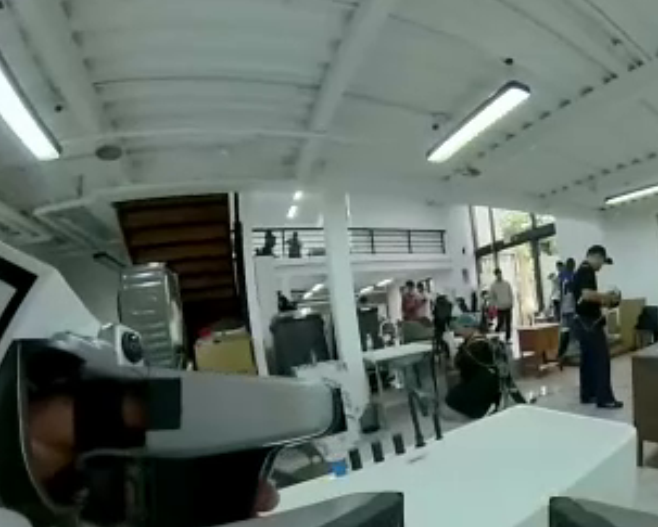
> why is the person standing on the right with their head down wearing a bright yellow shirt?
their shirt isn't bright yellow, it's dark.
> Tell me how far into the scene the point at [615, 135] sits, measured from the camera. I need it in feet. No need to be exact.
8 feet
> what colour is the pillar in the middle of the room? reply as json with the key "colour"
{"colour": "white"}
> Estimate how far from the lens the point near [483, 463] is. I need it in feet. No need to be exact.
3 feet
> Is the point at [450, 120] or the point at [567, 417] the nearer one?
The point at [567, 417]
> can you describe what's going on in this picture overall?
it's a big indoor space with a white ceiling, long strip lights and a railed upper level at the back. several people are standing around among tables and equipment. up close there's a white surface and a dark and grey device that partly blocks the view.
